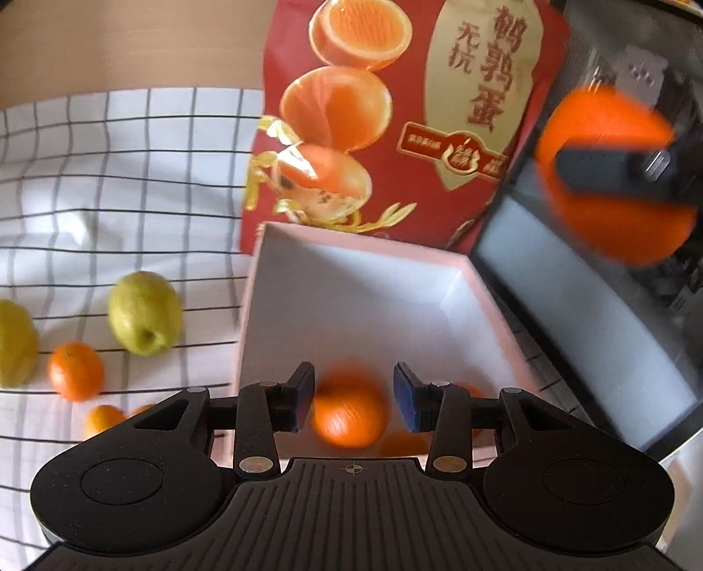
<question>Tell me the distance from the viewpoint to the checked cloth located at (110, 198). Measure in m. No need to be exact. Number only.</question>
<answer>0.23</answer>
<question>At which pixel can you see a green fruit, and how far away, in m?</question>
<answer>(145, 312), 0.18 m</answer>
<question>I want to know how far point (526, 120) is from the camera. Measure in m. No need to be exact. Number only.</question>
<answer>0.26</answer>
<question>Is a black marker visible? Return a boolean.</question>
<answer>false</answer>
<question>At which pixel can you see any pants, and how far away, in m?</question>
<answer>can't see any pants</answer>
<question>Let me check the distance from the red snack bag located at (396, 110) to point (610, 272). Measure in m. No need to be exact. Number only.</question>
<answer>0.25</answer>
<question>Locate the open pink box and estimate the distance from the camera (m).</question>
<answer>(477, 281), 0.28 m</answer>
